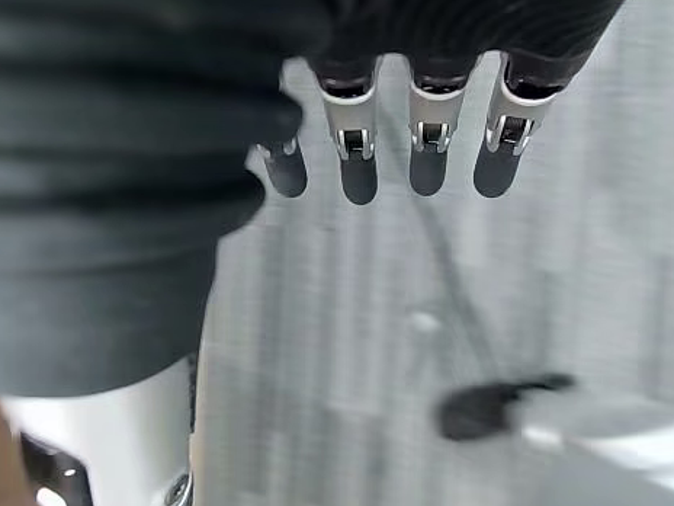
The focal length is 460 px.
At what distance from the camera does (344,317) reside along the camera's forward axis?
0.656 meters

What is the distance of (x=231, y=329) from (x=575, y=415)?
0.495 metres

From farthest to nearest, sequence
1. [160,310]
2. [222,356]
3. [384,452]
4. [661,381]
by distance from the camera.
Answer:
[222,356] > [384,452] > [661,381] > [160,310]

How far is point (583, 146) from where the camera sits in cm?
57.7

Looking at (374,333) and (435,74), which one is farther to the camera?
(374,333)

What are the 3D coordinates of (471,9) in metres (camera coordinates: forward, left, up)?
(0.075, -0.021, 0.038)

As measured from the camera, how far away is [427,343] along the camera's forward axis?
2.030 feet

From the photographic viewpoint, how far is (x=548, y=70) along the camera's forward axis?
10.5 centimetres

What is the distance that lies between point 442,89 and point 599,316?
537 millimetres

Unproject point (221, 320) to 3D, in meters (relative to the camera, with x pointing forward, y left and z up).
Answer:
(0.717, 0.183, -0.107)

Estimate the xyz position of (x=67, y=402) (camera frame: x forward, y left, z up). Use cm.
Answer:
(6.0, 3.6, -2.0)

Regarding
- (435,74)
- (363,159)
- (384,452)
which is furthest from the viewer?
(384,452)

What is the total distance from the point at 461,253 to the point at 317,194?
22.3cm

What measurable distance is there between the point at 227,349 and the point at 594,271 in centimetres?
52.7

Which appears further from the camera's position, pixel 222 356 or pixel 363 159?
pixel 222 356

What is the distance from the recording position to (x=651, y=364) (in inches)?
21.36

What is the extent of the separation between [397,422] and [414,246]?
0.247 meters

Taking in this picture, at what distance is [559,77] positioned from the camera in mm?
112

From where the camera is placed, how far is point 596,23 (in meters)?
0.084

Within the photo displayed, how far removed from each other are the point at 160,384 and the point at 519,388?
23.58 inches

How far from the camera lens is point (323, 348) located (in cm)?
66.4

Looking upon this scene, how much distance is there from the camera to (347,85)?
12.9cm
